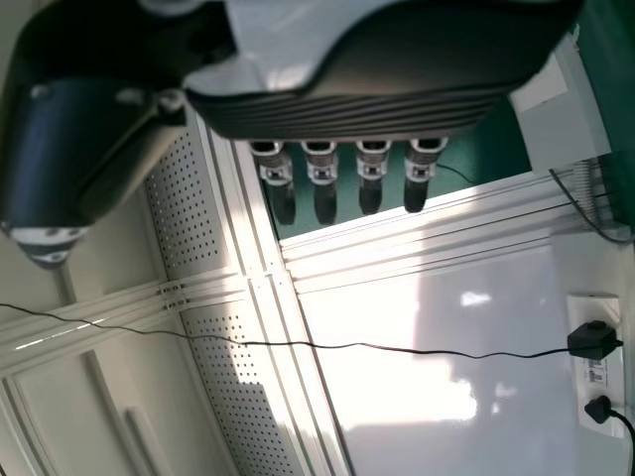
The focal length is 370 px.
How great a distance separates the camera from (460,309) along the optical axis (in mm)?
569

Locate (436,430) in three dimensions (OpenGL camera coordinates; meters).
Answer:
(0.176, -0.348, -0.613)

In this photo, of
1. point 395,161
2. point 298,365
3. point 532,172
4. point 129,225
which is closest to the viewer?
point 532,172

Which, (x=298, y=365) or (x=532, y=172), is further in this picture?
(x=298, y=365)

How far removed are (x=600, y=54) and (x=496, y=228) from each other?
11.15 inches

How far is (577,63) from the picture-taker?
0.356 m

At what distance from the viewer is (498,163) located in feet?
1.674

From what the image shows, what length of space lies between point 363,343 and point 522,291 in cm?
29.2

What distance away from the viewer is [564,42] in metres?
0.360

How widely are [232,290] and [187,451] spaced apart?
427mm

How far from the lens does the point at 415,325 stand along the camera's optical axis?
0.609m

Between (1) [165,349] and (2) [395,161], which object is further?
(1) [165,349]

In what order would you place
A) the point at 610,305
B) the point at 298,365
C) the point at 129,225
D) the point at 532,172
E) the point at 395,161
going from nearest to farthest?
1. the point at 610,305
2. the point at 532,172
3. the point at 395,161
4. the point at 298,365
5. the point at 129,225

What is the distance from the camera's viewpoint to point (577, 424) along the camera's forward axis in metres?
0.471

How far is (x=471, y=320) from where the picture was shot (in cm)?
56.3

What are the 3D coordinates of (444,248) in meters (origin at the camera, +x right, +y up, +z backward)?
(0.165, -0.015, -0.567)

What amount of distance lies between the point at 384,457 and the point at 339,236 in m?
0.451

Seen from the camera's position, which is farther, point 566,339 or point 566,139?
point 566,339

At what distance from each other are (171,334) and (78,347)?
24.7 centimetres

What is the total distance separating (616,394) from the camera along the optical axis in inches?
15.20

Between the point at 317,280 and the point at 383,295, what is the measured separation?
131 mm

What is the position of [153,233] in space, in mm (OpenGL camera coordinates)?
(-471, 13, -886)

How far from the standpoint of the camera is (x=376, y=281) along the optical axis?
632 mm
